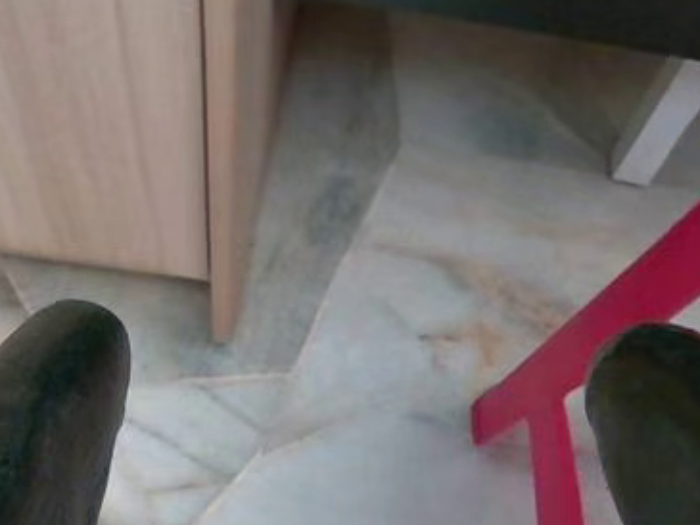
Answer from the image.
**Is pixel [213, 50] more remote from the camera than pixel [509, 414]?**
Nope.

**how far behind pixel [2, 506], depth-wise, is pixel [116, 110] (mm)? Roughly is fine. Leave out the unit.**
379

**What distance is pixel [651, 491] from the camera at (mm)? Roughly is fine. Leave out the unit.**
88

